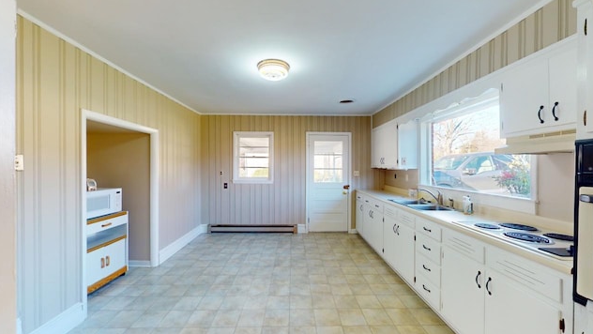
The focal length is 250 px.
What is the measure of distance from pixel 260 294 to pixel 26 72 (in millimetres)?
2785

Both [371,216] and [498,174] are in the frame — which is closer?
[498,174]

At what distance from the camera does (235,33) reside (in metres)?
2.09

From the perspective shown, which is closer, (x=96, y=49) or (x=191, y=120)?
(x=96, y=49)

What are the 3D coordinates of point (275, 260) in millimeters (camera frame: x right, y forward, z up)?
(-314, 3777, -1383)

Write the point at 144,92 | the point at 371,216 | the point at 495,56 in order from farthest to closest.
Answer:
the point at 371,216 → the point at 144,92 → the point at 495,56

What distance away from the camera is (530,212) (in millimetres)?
1966

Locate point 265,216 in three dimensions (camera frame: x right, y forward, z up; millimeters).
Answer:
(-647, 5232, -1010)

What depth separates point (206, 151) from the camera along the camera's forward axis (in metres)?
5.25

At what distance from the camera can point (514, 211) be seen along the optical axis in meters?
2.10

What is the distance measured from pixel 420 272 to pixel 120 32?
3.51 metres

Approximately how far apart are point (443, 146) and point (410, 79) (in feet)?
3.21

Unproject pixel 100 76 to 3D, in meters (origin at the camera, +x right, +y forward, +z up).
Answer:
(-1.99, 2.58, 0.92)

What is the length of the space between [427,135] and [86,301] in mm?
4403

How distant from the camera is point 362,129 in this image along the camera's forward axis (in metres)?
5.27

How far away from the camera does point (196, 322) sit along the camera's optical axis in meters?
2.32

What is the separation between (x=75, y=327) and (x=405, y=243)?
10.9ft

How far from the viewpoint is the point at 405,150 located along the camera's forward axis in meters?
3.79

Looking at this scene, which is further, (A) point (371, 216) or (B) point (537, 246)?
(A) point (371, 216)

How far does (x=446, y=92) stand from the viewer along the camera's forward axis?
2.73 metres

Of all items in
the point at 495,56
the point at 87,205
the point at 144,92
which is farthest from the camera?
the point at 144,92

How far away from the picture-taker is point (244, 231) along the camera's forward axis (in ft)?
17.0

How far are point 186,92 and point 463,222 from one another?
3741 mm
